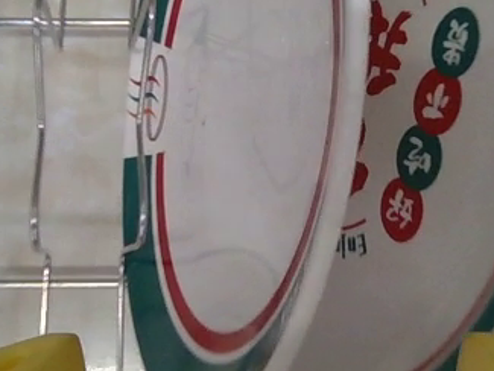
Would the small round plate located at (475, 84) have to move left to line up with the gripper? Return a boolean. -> true
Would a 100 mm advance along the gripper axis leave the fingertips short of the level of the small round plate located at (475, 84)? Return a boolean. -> false
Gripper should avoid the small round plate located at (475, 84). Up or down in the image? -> down
